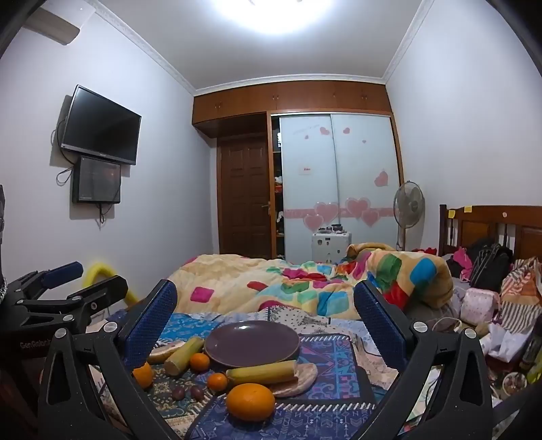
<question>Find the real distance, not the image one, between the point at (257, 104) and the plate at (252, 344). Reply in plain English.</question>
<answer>The real-world distance between the point at (257, 104) and the plate at (252, 344) is approximately 253.3 cm.</answer>
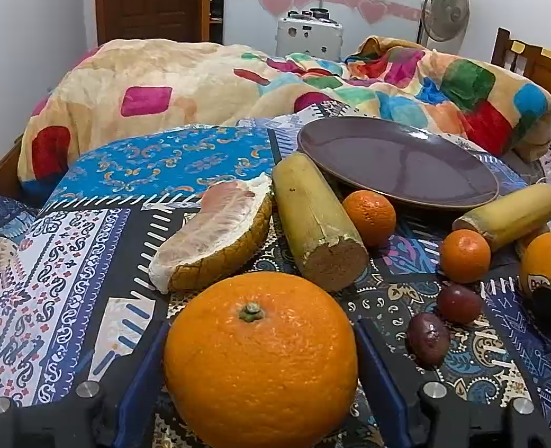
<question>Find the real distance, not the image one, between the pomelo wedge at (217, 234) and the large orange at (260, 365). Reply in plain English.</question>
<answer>The real-world distance between the pomelo wedge at (217, 234) and the large orange at (260, 365) is approximately 10.2 cm.</answer>
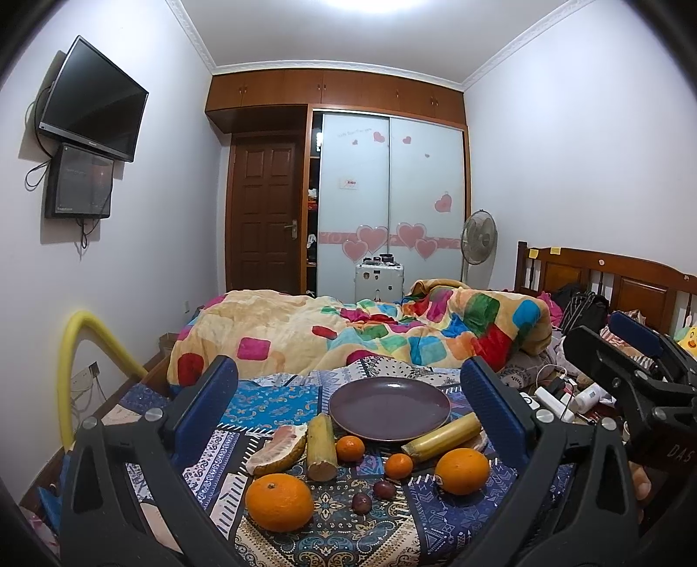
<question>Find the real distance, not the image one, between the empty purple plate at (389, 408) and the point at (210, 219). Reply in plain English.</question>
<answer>The real-world distance between the empty purple plate at (389, 408) and the point at (210, 219) is approximately 269.1 cm.</answer>
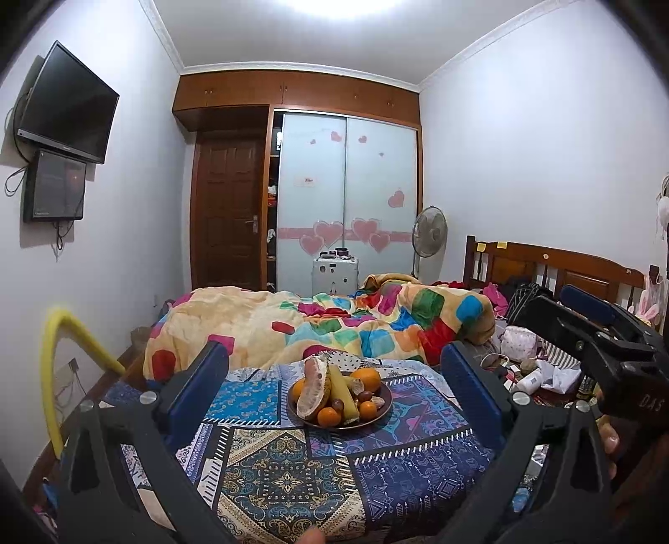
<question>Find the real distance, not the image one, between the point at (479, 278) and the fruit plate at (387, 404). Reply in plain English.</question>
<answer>The real-world distance between the point at (479, 278) and the fruit plate at (387, 404) is approximately 160.8 cm.</answer>
